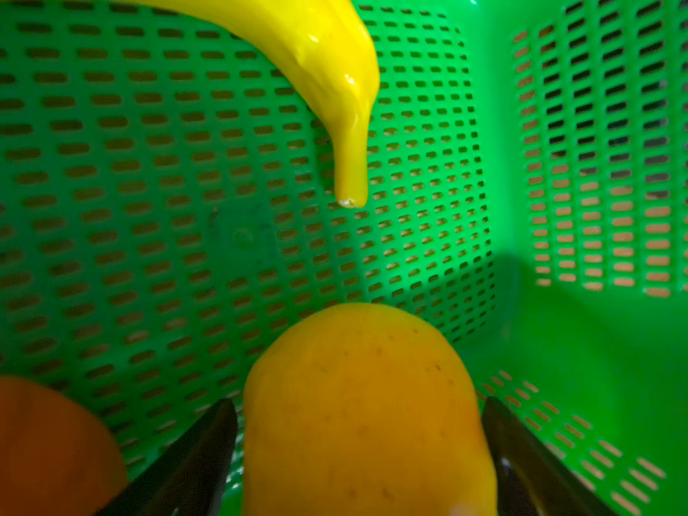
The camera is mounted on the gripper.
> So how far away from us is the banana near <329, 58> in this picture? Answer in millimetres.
The camera is 96 millimeters from the banana near <329, 58>.
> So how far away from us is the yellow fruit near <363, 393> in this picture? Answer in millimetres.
The camera is 70 millimeters from the yellow fruit near <363, 393>.
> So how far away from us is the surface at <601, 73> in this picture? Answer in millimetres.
The camera is 125 millimeters from the surface at <601, 73>.
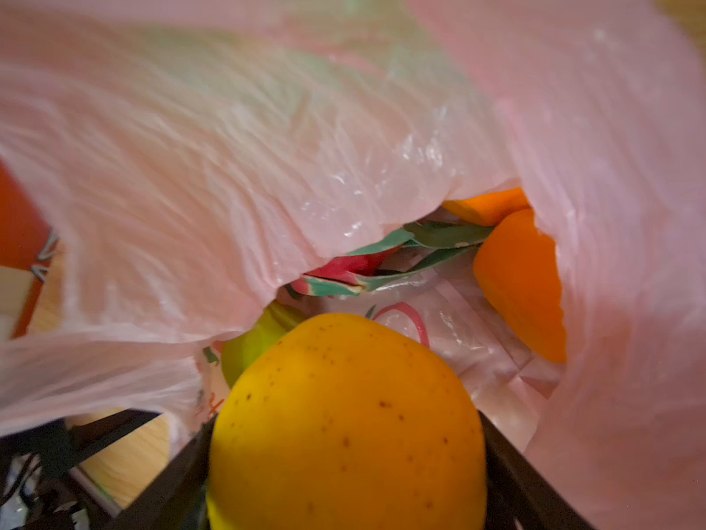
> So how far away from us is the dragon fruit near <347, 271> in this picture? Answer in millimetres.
The camera is 186 millimeters from the dragon fruit near <347, 271>.
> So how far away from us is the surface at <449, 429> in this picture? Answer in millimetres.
The camera is 76 millimeters from the surface at <449, 429>.
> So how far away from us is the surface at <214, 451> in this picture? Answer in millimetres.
The camera is 77 millimeters from the surface at <214, 451>.
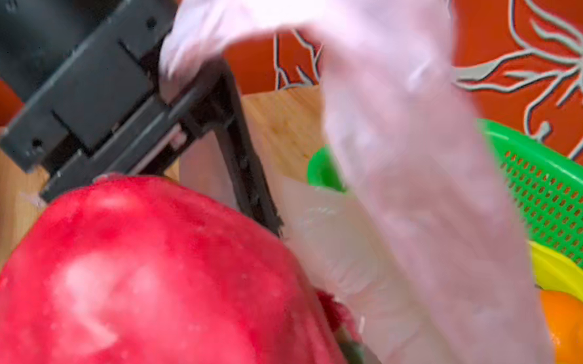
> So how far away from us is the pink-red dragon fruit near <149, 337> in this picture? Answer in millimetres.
The camera is 62 millimeters from the pink-red dragon fruit near <149, 337>.
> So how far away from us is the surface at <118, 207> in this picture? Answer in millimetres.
The camera is 75 millimeters from the surface at <118, 207>.
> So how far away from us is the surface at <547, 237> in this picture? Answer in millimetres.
The camera is 533 millimeters from the surface at <547, 237>.
